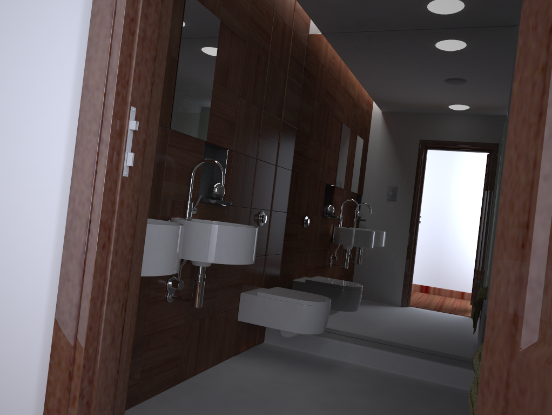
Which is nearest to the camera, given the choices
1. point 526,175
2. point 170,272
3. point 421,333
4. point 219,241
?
point 526,175

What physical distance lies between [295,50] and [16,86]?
262 centimetres

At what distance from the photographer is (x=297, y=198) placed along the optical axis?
142 inches

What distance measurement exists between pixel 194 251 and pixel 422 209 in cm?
181

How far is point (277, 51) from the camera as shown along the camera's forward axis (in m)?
3.18

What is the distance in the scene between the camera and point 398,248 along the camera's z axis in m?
3.30

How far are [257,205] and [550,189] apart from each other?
2640 mm

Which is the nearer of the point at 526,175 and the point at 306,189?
the point at 526,175

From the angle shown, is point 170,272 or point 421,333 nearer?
point 170,272

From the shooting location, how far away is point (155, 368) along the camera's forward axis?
2.29 meters

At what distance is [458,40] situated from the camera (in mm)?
3219

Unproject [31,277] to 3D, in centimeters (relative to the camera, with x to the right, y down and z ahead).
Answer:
(-53, 15, 103)

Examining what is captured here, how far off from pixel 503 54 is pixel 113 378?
122 inches

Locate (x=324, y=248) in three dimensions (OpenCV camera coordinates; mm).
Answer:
(354, 300, 3502)

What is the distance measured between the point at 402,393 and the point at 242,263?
4.43ft

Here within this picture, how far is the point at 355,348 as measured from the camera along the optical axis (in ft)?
10.6

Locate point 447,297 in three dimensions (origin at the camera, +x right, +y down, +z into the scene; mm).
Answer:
(1132, 592, 3162)

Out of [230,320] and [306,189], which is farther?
[306,189]

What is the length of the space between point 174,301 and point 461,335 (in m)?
1.90

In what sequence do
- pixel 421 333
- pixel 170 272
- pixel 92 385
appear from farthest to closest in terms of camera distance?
pixel 421 333 → pixel 170 272 → pixel 92 385

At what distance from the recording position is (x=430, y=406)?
103 inches

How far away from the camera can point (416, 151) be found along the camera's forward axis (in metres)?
3.29

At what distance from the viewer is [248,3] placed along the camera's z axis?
2755mm
